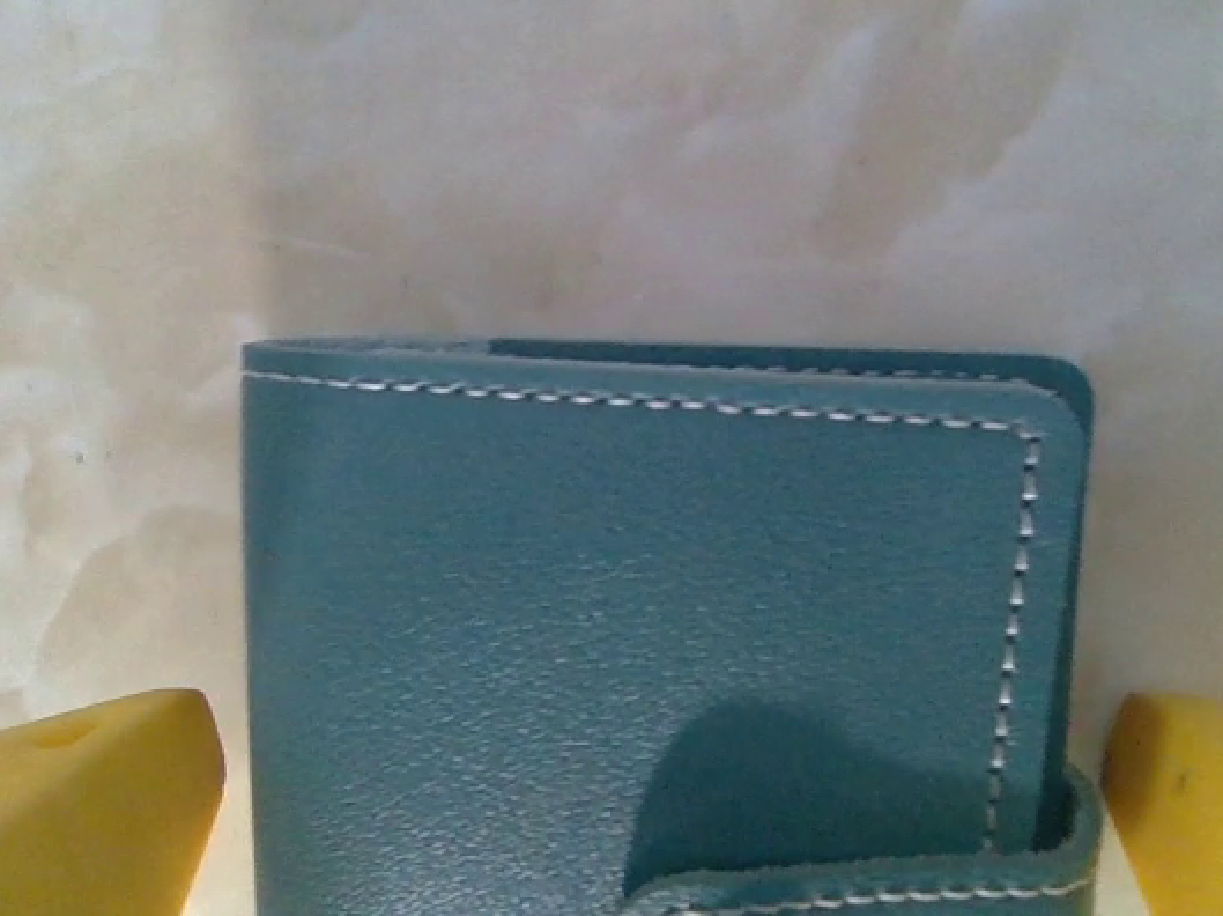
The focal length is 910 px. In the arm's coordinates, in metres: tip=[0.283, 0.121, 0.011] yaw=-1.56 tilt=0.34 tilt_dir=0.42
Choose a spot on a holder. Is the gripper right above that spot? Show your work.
Holder: at (639, 618)
Spot straight below the gripper: (667, 737)
Gap right in the image ≈ -0.001 m
Gap up in the image ≈ 0.019 m
Image right, in the arm's axes = (cos(yaw), sin(yaw)) = (cos(-1.56), sin(-1.56)) = (0.011, -1.000)
Image up, in the arm's axes = (-sin(yaw), cos(yaw)) = (1.000, 0.011)
Move = gap right · image right + gap up · image up = -0.001 · (0.011, -1.000) + 0.019 · (1.000, 0.011) = (0.019, 0.001) m
Goal = tip + move = (0.283, 0.121) + (0.019, 0.001) = (0.302, 0.122) m
Distance to move = √(0.019² + 0.001²) = 0.019 m
Lined up (within 0.02 m)? 0.019 < 0.02, so yes
